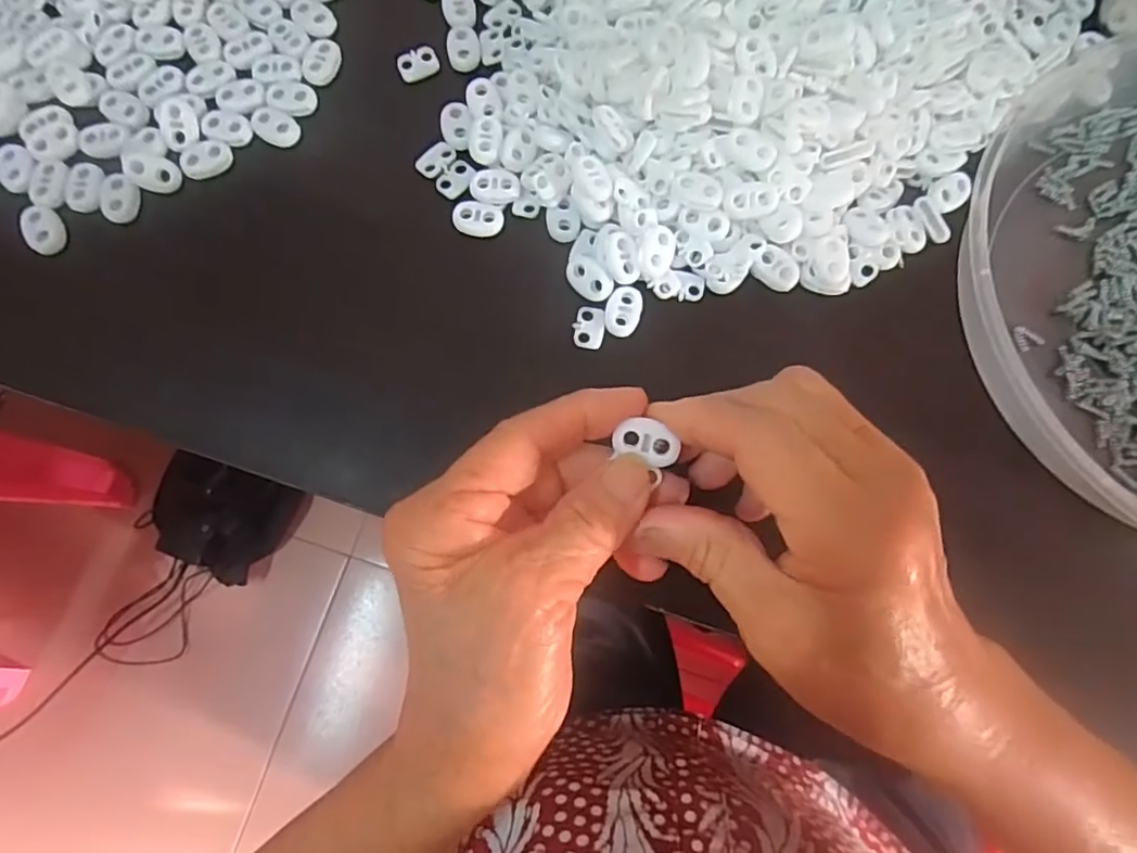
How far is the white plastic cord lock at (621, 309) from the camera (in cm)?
27.7
